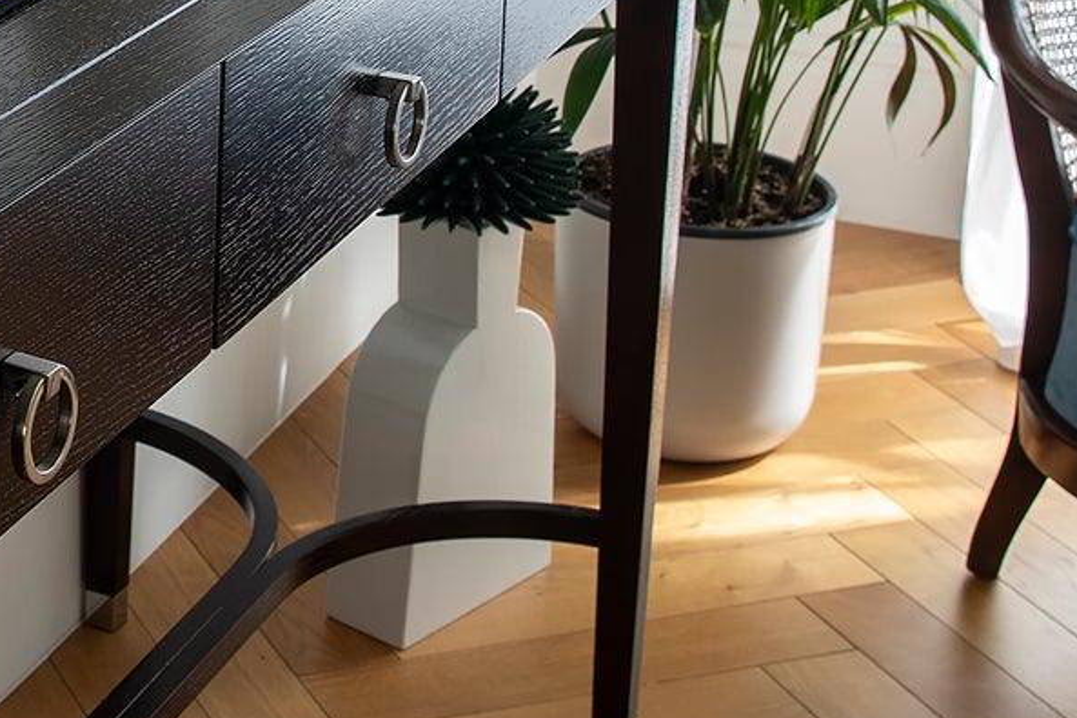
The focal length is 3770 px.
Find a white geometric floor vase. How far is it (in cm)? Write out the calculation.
Pixel: (445, 431)
Edges: (414, 640), (473, 231)
Size in the image = sqrt((473 - 414)^2 + (640 - 231)^2) = 413 px
Real size: about 34.7 cm
Distance = focal length * real size / size in the image = 3770 * 34.7 / 413 = 316.8 cm
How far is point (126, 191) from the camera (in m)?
1.983
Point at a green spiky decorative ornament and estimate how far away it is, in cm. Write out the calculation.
Pixel: (498, 173)
Edges: (391, 215), (567, 139)
Size in the image = sqrt((567 - 391)^2 + (215 - 139)^2) = 192 px
Real size: about 15.7 cm
Distance = focal length * real size / size in the image = 3770 * 15.7 / 192 = 308.3 cm
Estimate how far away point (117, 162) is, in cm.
197.2
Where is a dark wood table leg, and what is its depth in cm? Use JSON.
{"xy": [638, 320], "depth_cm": 291.2}
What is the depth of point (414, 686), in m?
3.104
